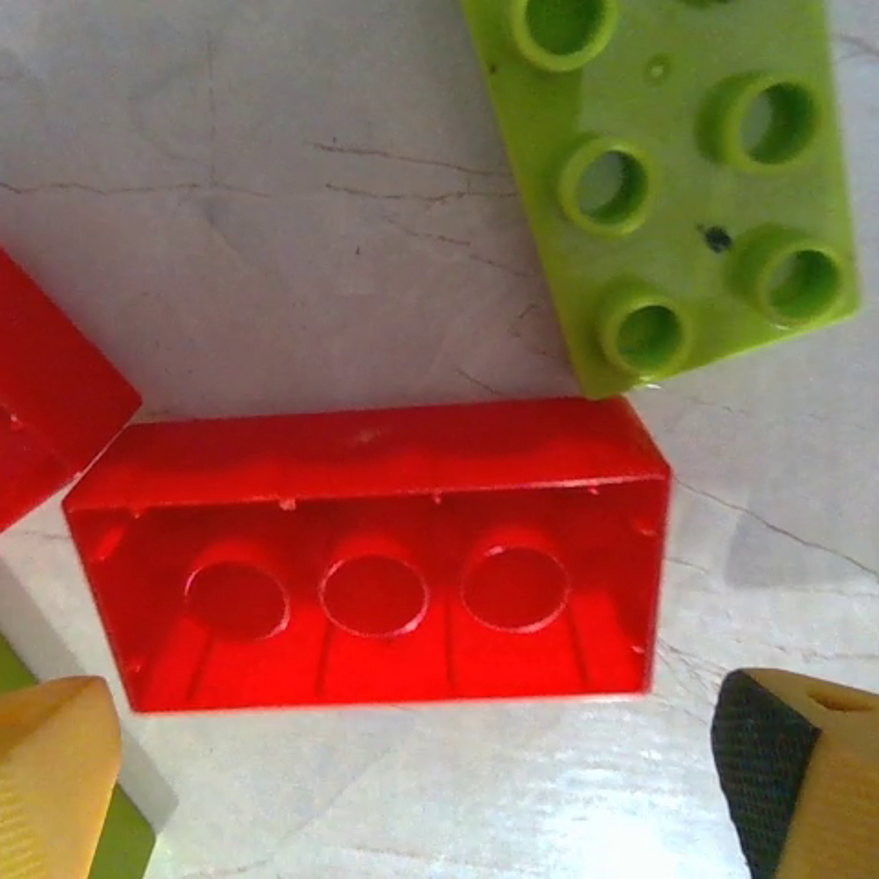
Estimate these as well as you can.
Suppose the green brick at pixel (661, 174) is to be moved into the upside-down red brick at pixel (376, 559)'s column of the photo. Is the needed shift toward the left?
Yes.

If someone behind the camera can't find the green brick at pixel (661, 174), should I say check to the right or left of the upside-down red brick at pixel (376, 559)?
Right.

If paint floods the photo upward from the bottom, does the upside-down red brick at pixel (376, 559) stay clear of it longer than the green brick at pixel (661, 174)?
No.

